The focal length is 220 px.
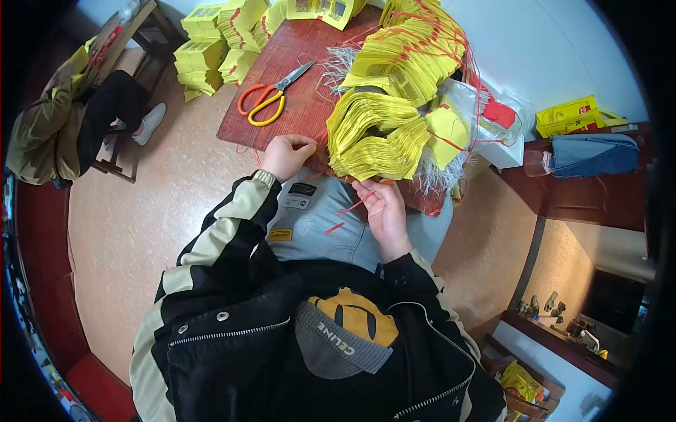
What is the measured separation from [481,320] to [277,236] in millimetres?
1395

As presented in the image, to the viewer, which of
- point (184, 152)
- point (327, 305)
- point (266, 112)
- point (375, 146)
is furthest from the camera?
point (184, 152)

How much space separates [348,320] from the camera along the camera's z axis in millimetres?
255

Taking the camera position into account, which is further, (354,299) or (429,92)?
(429,92)

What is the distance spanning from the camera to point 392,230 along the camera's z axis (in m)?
0.394

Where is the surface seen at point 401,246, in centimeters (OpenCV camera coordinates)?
(13.3, 6.3, 39.4)

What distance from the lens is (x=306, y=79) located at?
0.457 m

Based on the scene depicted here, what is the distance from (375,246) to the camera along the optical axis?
485 mm

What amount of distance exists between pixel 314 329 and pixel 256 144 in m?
0.405

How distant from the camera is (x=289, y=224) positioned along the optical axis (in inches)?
18.20

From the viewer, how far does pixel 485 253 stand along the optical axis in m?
1.024

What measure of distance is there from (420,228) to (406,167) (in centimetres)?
20.3

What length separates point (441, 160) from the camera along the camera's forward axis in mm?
500

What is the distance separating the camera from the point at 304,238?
0.452 metres

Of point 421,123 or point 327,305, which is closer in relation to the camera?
point 327,305

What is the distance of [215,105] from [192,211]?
0.522 meters

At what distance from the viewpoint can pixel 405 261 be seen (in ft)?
1.286

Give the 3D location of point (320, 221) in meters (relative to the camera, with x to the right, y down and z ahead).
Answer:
(-0.024, 0.018, 0.470)

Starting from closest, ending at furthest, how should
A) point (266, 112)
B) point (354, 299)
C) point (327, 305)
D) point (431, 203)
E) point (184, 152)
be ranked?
point (327, 305)
point (354, 299)
point (266, 112)
point (431, 203)
point (184, 152)

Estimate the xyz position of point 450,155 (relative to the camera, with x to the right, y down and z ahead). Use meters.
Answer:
(0.311, -0.150, 0.490)

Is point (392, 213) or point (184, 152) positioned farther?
point (184, 152)

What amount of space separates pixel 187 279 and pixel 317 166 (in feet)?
1.150

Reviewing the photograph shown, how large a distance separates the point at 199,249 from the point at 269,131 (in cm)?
30.1
